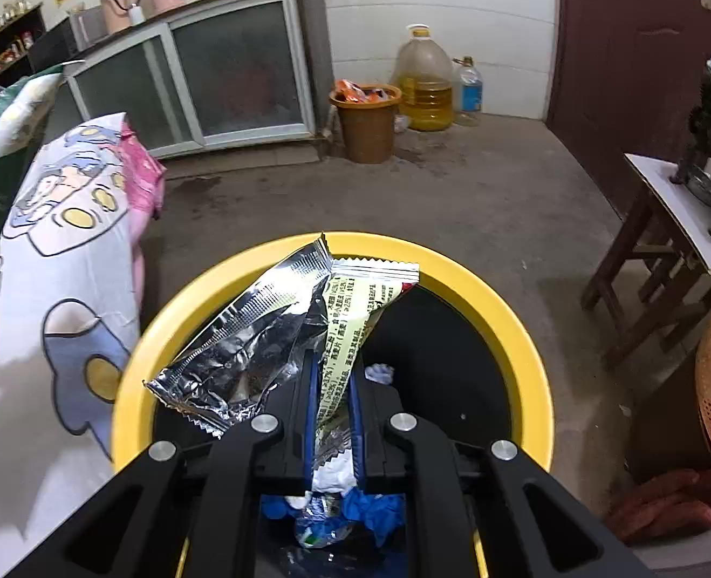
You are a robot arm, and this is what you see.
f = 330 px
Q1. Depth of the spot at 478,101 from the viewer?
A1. 1.352 m

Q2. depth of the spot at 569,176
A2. 1.141 m

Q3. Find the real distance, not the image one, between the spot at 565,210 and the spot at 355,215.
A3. 0.768 m

